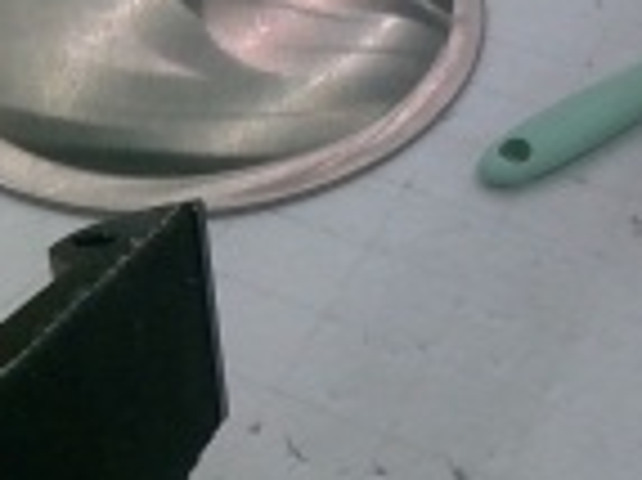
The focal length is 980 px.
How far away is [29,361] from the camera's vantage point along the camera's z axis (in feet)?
0.24

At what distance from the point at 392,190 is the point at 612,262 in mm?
53

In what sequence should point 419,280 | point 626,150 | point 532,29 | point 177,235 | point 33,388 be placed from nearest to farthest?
1. point 33,388
2. point 177,235
3. point 419,280
4. point 626,150
5. point 532,29

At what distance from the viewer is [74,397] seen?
0.259ft

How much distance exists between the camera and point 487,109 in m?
0.24

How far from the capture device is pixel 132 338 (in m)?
0.09

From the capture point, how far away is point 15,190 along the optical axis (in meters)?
0.23

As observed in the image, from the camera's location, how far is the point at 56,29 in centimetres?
26.5

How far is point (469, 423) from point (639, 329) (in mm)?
43

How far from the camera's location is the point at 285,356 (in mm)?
202

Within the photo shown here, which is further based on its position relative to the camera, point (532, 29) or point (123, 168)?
point (532, 29)

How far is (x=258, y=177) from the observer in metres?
0.23

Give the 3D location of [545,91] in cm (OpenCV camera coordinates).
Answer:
(5.8, -3.8, 24.6)

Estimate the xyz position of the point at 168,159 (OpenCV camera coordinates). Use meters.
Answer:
(-0.033, -0.018, 0.233)

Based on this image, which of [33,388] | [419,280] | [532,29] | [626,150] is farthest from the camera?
[532,29]

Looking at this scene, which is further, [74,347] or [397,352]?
[397,352]

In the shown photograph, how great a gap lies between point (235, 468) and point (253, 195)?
0.211 feet

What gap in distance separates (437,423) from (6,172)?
0.368 ft

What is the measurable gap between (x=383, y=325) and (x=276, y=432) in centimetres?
3.1

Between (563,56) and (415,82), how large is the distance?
0.141 ft

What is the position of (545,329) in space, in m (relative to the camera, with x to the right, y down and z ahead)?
(0.047, 0.019, 0.200)

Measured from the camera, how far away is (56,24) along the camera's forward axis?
0.871 feet

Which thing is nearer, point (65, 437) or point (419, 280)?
point (65, 437)
